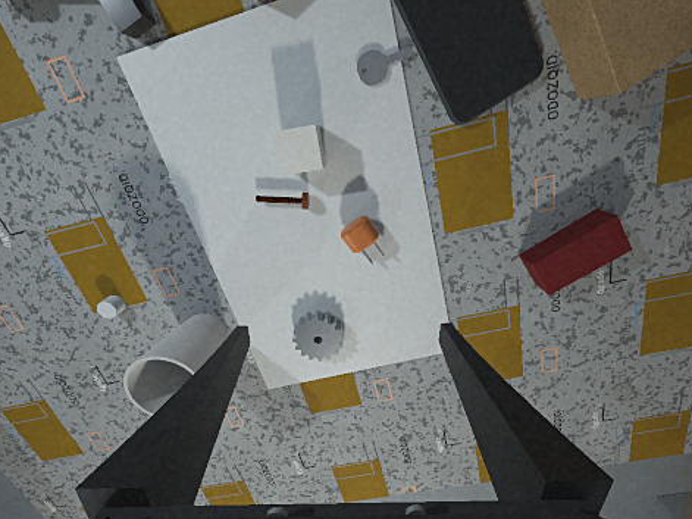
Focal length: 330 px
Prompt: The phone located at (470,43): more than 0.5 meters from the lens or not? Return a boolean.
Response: false

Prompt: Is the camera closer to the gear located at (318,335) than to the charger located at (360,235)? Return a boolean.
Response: false

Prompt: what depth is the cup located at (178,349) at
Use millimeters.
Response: about 272 millimeters

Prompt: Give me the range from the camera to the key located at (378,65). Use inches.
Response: about 10.0 inches

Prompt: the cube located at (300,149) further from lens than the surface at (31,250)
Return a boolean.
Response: false

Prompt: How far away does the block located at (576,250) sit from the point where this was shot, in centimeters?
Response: about 28.0 centimeters

